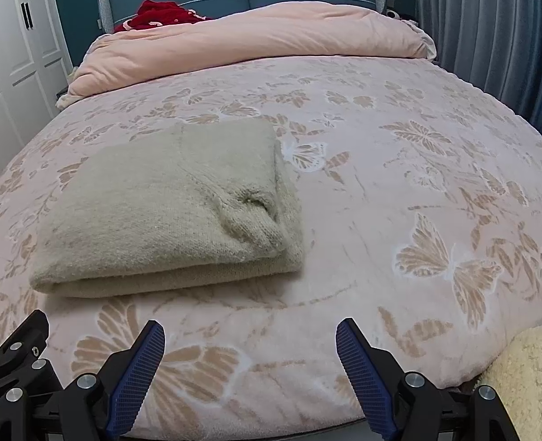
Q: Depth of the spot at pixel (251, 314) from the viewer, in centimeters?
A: around 20.6 centimeters
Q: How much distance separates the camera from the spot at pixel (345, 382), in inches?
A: around 6.8 inches
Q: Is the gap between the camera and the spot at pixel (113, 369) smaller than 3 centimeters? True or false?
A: false
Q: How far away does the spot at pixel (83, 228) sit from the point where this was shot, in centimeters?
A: around 20.0 centimeters
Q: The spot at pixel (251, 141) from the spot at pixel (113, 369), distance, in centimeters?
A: around 25.3 centimeters
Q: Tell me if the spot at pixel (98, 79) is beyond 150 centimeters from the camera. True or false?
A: false
